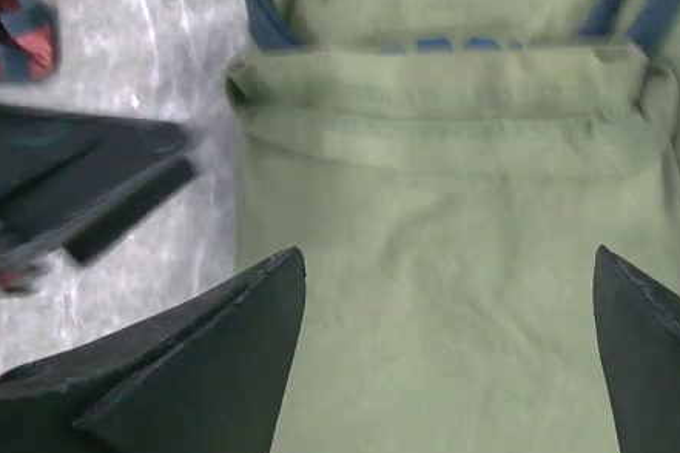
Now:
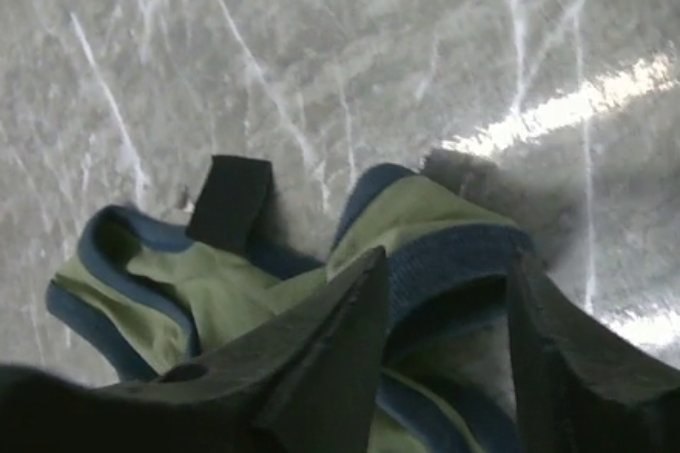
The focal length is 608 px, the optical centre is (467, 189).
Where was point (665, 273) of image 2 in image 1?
out of view
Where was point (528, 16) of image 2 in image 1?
out of view
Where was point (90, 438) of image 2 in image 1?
on the gripper
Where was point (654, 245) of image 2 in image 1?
out of view
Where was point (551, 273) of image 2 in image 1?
out of view
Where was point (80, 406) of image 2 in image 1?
on the gripper
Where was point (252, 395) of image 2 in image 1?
on the gripper
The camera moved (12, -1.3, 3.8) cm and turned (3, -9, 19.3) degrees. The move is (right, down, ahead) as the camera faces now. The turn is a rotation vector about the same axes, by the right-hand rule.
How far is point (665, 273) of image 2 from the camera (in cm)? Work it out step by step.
In image 1: out of view, so can't triangulate
Depth by eye ~ 18.3 cm
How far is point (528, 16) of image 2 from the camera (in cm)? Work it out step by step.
In image 1: out of view, so can't triangulate
Depth by eye ~ 18.9 cm
